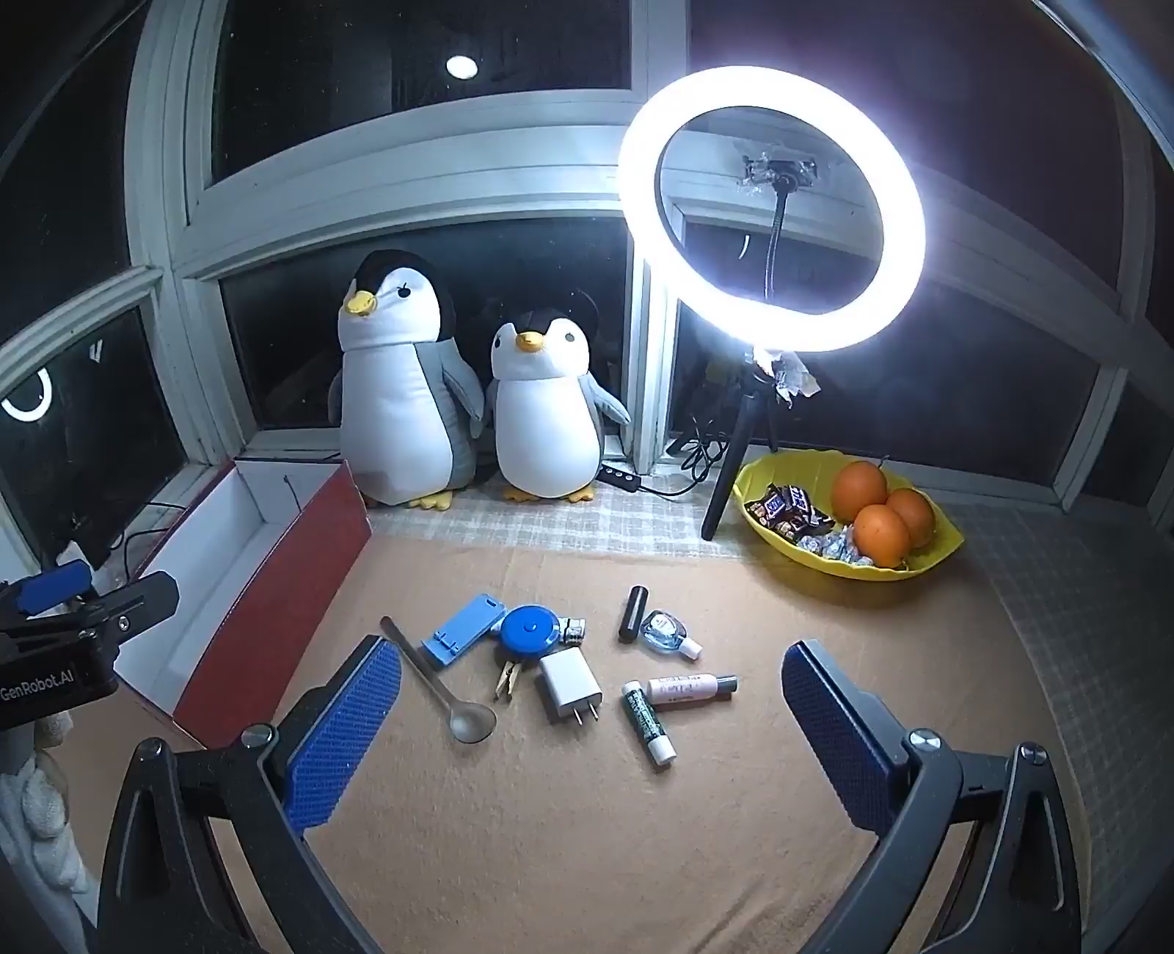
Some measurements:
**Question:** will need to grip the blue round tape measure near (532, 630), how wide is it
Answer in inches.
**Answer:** I'd say 2 inches.

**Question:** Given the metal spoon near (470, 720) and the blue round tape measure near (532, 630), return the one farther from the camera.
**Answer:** The blue round tape measure lies farther out.

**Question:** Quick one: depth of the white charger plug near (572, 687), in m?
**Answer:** I'd estimate 0.32 meters.

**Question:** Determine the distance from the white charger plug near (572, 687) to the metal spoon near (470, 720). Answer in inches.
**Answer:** The distance is about 3 inches.

